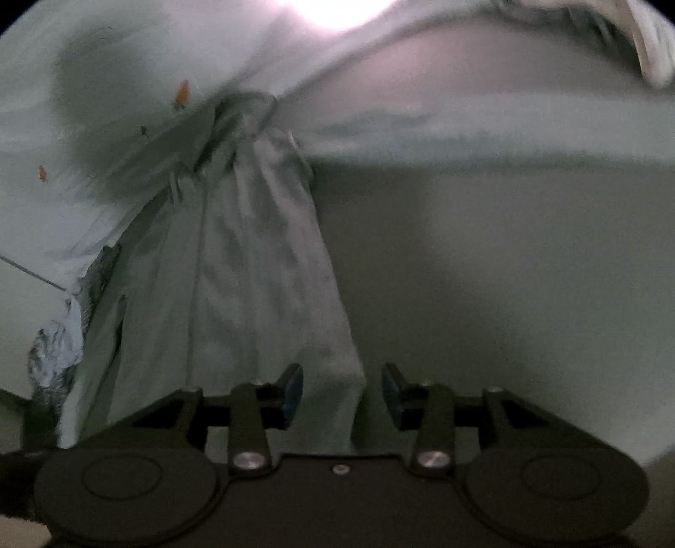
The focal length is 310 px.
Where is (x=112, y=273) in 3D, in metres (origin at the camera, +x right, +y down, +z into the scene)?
(-0.577, -0.048, 0.622)

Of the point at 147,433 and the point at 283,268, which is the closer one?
the point at 147,433

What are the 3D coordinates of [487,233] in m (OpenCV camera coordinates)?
(0.099, -0.042, 0.203)

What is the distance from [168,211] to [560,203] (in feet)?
1.915

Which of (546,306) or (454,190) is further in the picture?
(454,190)

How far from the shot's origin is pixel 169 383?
296 mm

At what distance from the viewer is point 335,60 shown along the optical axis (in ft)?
1.682

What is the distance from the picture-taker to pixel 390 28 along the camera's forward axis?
1.542 feet

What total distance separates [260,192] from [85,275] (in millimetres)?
784

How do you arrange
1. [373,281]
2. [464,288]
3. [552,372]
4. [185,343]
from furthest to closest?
1. [185,343]
2. [373,281]
3. [464,288]
4. [552,372]

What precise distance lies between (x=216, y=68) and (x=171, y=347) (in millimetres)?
506

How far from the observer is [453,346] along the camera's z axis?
0.593 feet

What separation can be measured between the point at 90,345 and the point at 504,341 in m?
0.763

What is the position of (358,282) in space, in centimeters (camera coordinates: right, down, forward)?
(1.0, -0.8, 23.9)

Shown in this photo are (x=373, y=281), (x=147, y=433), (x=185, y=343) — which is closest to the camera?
(x=147, y=433)

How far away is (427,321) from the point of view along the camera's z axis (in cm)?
19.7

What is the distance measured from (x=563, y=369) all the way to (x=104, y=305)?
31.60 inches

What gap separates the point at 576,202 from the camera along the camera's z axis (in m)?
0.175

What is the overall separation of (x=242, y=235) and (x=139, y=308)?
0.217 metres

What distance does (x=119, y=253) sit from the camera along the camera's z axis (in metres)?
0.659

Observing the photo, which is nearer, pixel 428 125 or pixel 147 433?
pixel 147 433

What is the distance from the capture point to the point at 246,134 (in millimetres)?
471

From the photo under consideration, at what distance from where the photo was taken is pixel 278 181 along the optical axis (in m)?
0.334
